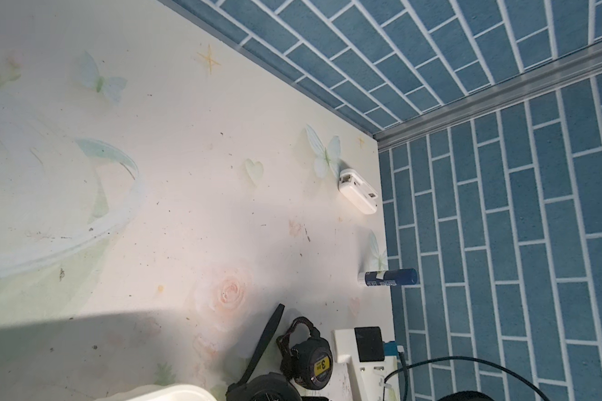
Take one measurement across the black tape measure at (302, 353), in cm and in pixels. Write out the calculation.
True size: about 8.1 cm
Edge pixels: (283, 334), (329, 380)
Size in the image = sqrt((329 - 283)^2 + (380 - 334)^2) = 65 px
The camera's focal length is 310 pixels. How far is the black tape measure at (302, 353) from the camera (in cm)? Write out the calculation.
Depth = focal length * true size / size in the image = 310 * 8.1 / 65 = 38.6 cm
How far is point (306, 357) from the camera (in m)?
0.39
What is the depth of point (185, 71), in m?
0.35
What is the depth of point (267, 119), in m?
0.44
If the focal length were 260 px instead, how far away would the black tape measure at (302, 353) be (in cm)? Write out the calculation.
Depth = focal length * true size / size in the image = 260 * 8.1 / 65 = 32.4 cm
